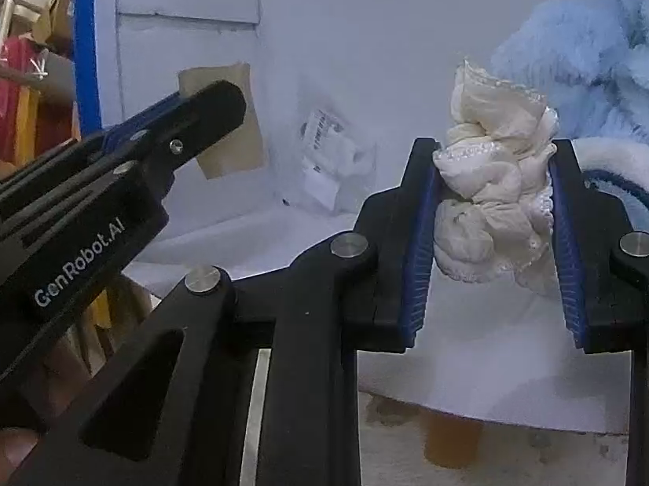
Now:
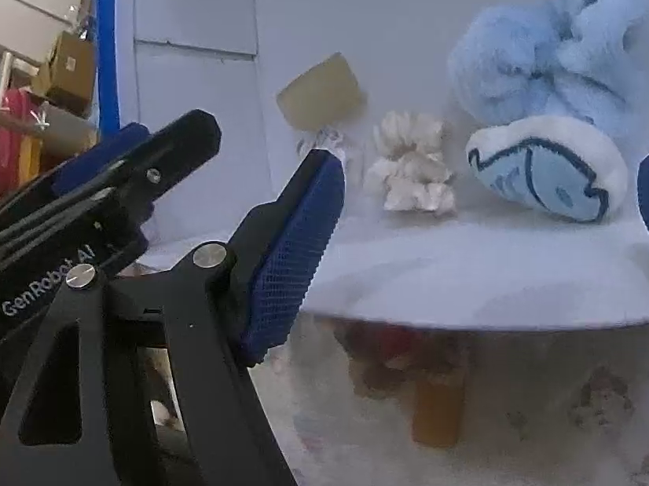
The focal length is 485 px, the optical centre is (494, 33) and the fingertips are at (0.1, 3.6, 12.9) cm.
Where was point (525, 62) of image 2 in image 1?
[588, 71]
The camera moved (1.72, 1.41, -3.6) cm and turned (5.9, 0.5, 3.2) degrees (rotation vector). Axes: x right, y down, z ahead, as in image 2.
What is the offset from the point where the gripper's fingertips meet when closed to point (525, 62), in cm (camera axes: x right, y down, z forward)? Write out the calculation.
Match in image 1: (588, 71)
Lens distortion: small
Corrected for the turn = (588, 71) rotated by (-5.9, -0.5, -3.2) degrees = (588, 116)
Disparity in x = 588 - 525 = 63 px
Pixels from centre = 588 - 494 = 94 px
Depth = (focal length * move right - pixels from centre * move ahead) / disparity = (485 * 1.72 - 94 * (-3.6)) / 63 = (834.2 - (-338.4)) / 63 = 1172.6 / 63 = 18.6 cm
Right of the camera = (x - centre x) * depth / focal length = (525 - 494) * 18.6 / 485 = 1.2 cm
Down from the camera = (y - centre y) * depth / focal length = (62 - 33) * 18.6 / 485 = 1.1 cm
From the fingertips = (right, down, depth) - fingertips = (1.2, 1.1, 18.6) - (0.1, 3.6, 12.9) = (1.1, -2.5, 5.7) cm
Between the fingers? no
